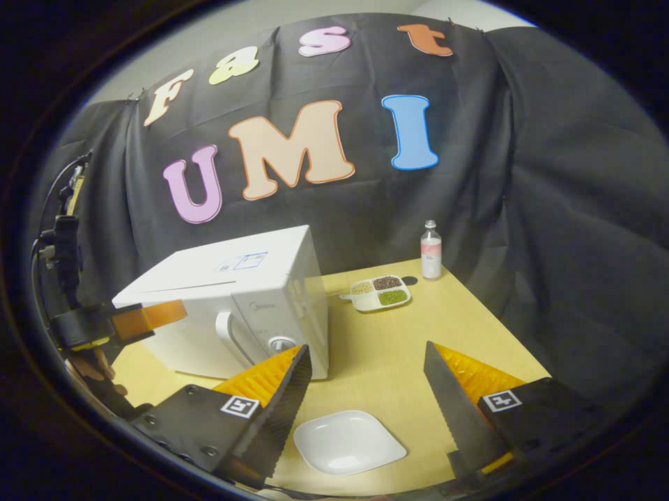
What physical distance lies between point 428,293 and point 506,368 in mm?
322

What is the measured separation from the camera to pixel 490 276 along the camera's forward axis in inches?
29.48

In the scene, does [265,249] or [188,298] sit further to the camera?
[265,249]

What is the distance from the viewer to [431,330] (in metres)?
0.418

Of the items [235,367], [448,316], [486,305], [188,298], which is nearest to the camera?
[188,298]

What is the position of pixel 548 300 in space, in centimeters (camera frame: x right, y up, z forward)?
(78.7, -21.1, 52.0)

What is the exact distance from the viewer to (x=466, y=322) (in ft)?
1.331

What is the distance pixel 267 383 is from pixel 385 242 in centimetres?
68.0

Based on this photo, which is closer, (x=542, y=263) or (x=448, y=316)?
(x=448, y=316)

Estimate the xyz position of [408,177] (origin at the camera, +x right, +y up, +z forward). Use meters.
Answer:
(0.225, 0.261, 0.637)

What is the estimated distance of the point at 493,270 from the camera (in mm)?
739

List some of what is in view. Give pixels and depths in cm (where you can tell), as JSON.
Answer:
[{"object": "white plate", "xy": [348, 441]}, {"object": "dial", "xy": [281, 344], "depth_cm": 28.9}, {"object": "microwave", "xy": [224, 292], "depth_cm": 26.7}, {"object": "small bottle", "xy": [431, 250], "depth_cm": 57.2}, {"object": "table", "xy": [397, 347], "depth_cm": 39.9}, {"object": "divided tray", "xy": [378, 292], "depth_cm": 58.9}]

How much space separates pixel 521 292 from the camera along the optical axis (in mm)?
675

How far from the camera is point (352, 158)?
0.615m

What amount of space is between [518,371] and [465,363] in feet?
1.084

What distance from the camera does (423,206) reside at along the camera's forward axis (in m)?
0.672

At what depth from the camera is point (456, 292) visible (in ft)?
1.713

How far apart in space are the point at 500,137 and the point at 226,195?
985 mm
